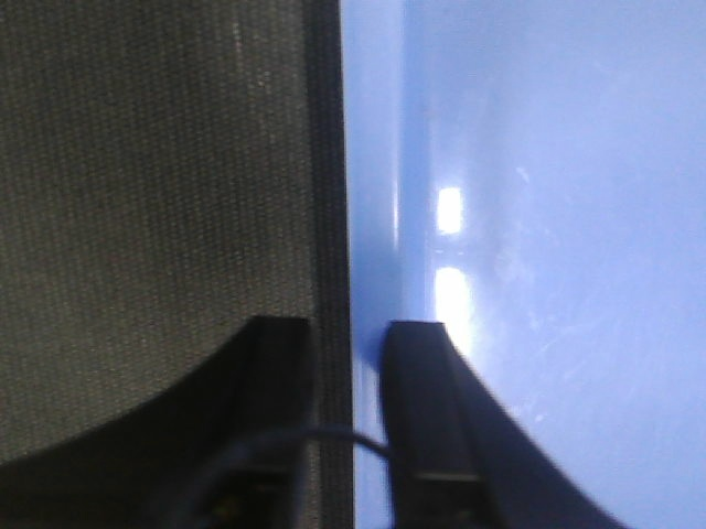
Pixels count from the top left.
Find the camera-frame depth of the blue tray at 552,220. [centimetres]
Approximately 15.6 centimetres.
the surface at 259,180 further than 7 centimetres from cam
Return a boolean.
True
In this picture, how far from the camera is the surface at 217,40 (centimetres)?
Approximately 14.9 centimetres.
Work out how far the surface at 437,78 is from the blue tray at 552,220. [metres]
Approximately 0.052 metres.
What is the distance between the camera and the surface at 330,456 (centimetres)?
Approximately 17.7 centimetres.
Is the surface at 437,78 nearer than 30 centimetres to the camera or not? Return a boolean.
True
